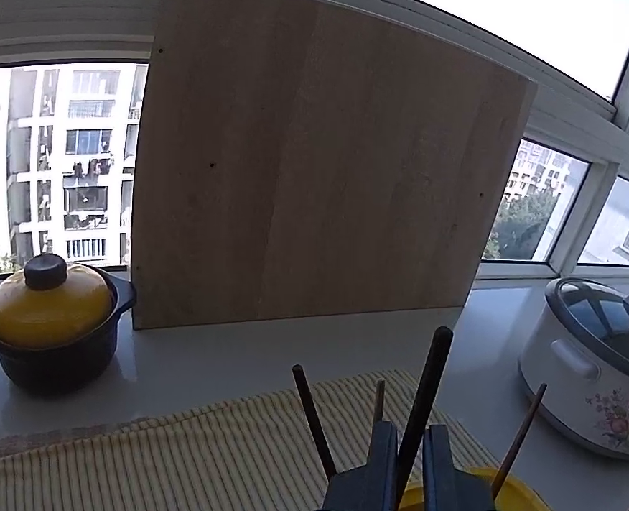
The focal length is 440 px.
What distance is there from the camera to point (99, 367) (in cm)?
41.9

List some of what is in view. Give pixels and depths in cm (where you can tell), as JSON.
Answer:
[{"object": "floral rice cooker", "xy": [615, 367], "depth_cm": 38.6}, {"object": "dark chopstick", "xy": [425, 389]}, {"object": "yellow-lidded black pot", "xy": [48, 324], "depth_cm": 36.2}, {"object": "wooden board", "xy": [321, 159], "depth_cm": 52.3}]

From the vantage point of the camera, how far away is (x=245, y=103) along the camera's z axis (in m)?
0.458

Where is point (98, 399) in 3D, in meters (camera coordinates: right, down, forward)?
(-0.230, 0.135, 0.401)

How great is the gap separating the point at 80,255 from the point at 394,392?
17.77 inches

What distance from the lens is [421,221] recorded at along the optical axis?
2.056ft

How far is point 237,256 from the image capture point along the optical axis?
21.02 inches

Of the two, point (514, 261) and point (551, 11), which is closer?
point (551, 11)

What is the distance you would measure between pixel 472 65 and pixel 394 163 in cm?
17.9

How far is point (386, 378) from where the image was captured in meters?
0.502

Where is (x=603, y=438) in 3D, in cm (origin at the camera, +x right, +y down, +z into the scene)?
(34.0, 21.3, 41.1)

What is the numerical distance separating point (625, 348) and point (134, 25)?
2.152 feet

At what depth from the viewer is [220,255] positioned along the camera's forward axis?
20.58 inches

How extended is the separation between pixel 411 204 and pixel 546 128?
0.337 m

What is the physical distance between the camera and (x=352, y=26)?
0.461 metres

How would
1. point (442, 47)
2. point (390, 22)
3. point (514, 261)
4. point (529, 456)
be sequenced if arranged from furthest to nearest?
point (514, 261) → point (442, 47) → point (390, 22) → point (529, 456)

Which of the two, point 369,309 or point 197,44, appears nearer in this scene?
point 197,44

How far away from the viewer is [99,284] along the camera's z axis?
431 mm
